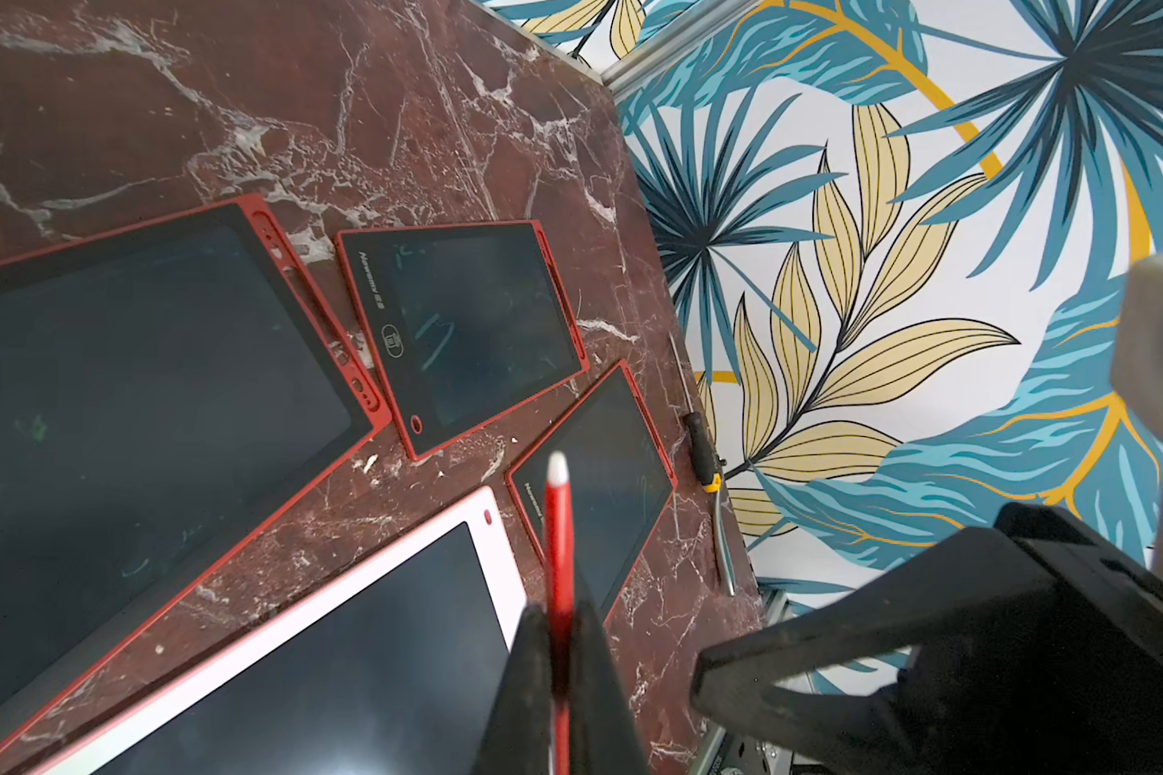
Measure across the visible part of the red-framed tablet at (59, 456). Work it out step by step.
Physical span ~ 14.9 cm
Endpoints: (6, 260), (113, 654)
Apparent span = sqrt((113 - 6)**2 + (654 - 260)**2) = 408 px
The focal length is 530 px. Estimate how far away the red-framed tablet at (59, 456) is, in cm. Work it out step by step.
Distance = focal length * physical span / apparent span = 530 * 14.9 / 408 = 19.4 cm
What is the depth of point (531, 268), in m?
0.483
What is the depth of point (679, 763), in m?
0.447
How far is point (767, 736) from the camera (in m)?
0.121
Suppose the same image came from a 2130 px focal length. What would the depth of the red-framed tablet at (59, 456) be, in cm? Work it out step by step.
Distance = focal length * physical span / apparent span = 2130 * 14.9 / 408 = 77.8 cm
